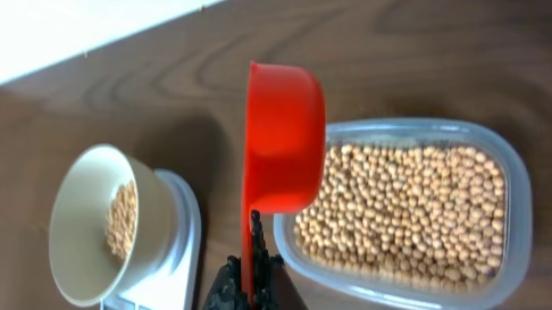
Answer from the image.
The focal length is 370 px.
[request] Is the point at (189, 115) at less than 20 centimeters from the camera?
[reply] nope
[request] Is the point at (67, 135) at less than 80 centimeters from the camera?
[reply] yep
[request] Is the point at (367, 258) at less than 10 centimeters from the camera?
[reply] nope
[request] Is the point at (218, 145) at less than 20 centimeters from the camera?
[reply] nope
